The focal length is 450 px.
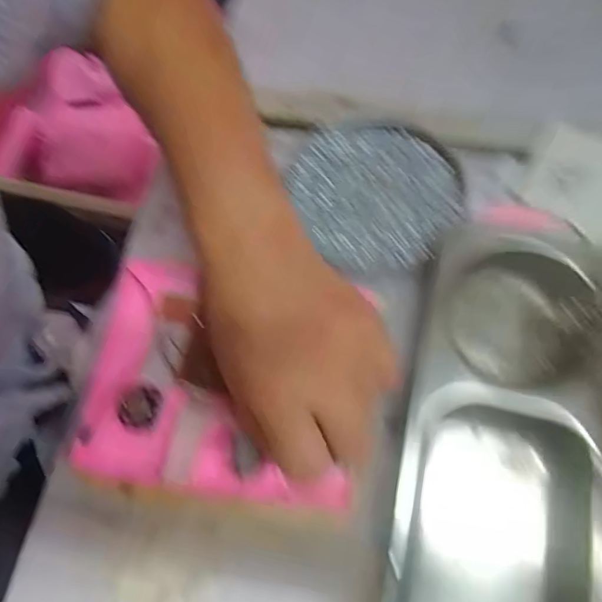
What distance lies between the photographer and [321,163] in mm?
349

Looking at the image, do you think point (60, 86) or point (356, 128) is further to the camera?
point (60, 86)

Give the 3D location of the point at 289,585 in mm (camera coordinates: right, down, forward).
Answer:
(-7, 177, 277)

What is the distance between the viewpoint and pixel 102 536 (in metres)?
0.279

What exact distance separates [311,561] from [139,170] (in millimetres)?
681

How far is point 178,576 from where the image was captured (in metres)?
0.271

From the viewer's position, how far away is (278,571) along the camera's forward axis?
27.9 cm

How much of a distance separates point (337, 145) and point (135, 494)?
0.927 feet

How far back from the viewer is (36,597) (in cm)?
27.2

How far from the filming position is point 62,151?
2.565 feet

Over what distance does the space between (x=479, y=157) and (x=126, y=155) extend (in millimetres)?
614

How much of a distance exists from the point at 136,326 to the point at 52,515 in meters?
0.130

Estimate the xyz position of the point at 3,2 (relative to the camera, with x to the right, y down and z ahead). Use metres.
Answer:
(-0.146, -0.146, 0.219)

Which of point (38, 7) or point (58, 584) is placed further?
point (58, 584)

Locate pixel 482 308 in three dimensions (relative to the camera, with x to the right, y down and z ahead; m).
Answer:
(0.127, 0.005, 0.313)

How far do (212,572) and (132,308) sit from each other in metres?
0.175

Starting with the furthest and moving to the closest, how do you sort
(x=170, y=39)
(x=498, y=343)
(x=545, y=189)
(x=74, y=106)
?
(x=74, y=106)
(x=545, y=189)
(x=498, y=343)
(x=170, y=39)

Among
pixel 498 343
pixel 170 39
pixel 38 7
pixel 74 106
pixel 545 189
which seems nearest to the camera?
pixel 38 7

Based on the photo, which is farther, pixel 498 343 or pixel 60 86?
pixel 60 86

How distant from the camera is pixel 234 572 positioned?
276 mm

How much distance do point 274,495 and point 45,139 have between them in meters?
0.782

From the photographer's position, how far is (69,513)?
0.285 m

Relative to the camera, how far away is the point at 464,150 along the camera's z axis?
362 millimetres
